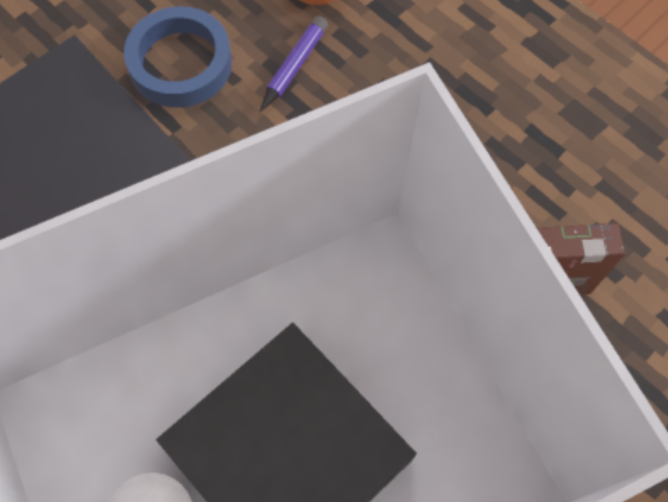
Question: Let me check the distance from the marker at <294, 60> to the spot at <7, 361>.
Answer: 38.8 cm

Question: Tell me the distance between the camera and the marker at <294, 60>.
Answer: 81.3 cm

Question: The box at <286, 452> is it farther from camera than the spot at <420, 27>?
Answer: no

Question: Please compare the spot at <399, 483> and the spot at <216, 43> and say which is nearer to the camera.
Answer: the spot at <399, 483>

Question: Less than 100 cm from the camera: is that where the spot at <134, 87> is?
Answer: yes

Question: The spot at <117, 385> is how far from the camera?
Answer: 69.5 cm

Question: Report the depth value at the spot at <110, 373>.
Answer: 69.9 cm

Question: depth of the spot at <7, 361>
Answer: 65.2 cm

